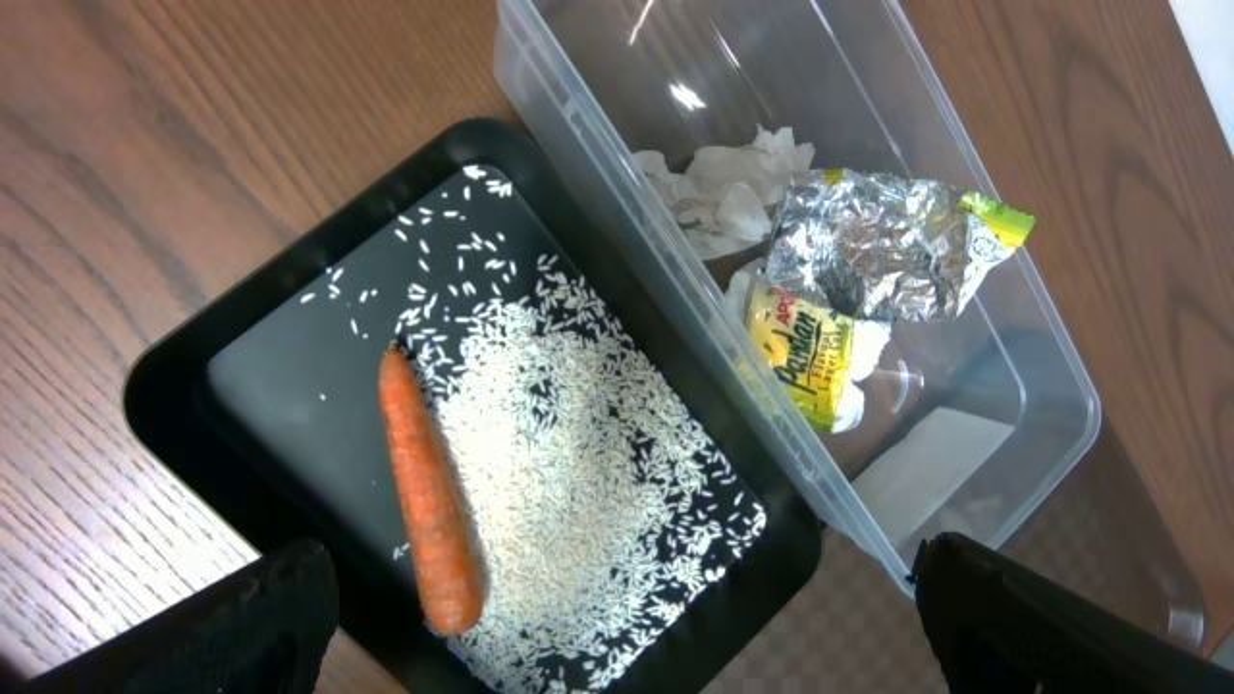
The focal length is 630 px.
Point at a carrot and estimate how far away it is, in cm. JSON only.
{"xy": [429, 490], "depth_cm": 27.2}
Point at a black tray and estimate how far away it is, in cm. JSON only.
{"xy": [290, 376], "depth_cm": 27.3}
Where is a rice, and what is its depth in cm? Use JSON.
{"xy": [560, 480], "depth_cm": 31.1}
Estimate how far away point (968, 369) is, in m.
0.335
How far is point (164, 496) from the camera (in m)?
0.264
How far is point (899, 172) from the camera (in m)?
0.289
